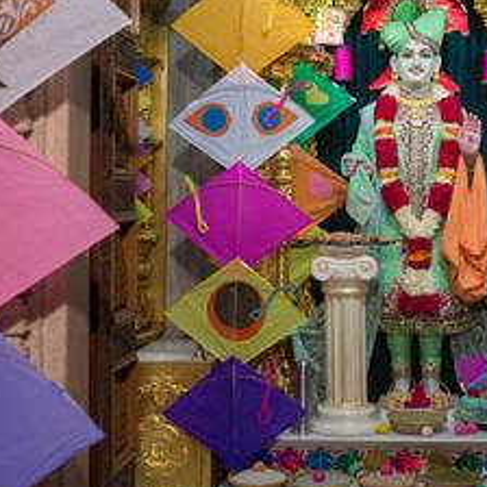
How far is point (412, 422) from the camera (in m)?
5.98
